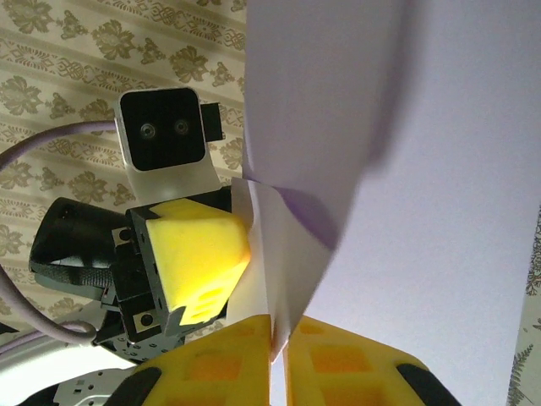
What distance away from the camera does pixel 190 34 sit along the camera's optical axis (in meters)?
0.62

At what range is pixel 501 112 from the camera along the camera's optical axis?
8.48 inches

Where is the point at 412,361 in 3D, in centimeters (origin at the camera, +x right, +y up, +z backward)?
(2.7, -3.1, -6.4)

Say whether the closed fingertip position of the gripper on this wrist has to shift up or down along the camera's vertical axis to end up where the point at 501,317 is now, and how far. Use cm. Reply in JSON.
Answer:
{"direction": "down", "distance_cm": 4.8}

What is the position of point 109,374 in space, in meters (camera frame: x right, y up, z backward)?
(-0.196, -0.206, -0.392)

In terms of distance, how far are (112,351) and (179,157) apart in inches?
7.75

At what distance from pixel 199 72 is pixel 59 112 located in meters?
0.26

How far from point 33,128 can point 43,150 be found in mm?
38

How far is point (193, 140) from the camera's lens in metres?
0.19

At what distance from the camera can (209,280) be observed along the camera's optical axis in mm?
115

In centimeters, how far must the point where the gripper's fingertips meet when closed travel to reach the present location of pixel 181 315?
4.6

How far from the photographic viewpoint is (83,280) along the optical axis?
228 millimetres

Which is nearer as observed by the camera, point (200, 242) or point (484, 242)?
point (200, 242)

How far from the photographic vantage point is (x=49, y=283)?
0.23m

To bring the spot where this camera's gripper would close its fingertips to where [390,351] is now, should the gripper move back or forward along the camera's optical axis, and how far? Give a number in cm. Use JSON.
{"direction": "back", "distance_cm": 2.5}

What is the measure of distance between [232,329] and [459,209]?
19.3 cm

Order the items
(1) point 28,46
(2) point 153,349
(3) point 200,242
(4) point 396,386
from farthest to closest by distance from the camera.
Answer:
(1) point 28,46 > (2) point 153,349 > (3) point 200,242 > (4) point 396,386

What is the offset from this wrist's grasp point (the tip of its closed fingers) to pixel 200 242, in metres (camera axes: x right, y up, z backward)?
(-0.026, 0.022, -0.022)

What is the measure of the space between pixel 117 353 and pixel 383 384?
0.29 metres

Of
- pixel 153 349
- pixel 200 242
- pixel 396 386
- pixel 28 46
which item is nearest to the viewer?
pixel 396 386

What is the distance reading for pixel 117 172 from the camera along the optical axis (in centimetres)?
63.2

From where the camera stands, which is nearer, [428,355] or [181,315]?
[181,315]

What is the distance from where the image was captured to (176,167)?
7.54 inches

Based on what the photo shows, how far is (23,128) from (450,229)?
654 mm

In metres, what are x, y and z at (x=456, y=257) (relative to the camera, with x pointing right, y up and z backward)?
(0.124, -0.037, -0.221)

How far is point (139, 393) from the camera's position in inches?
2.17
